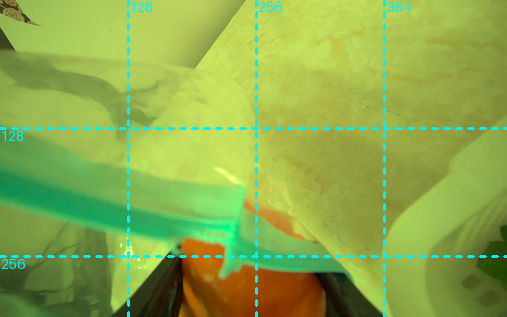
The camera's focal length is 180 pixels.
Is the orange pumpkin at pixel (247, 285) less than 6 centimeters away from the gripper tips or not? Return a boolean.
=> True
